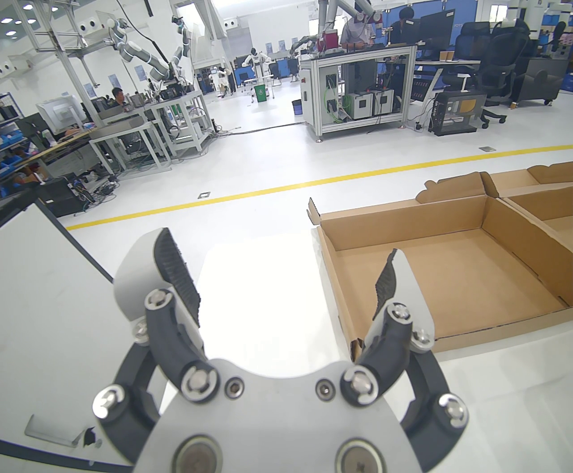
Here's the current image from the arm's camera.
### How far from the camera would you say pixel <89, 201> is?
about 254.0 cm

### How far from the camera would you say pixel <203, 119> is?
about 365.9 cm

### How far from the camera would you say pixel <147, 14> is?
about 343.2 cm

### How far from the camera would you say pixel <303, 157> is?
about 255.8 cm

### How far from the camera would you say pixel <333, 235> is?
about 40.3 cm

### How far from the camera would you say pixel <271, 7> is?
about 456.5 cm

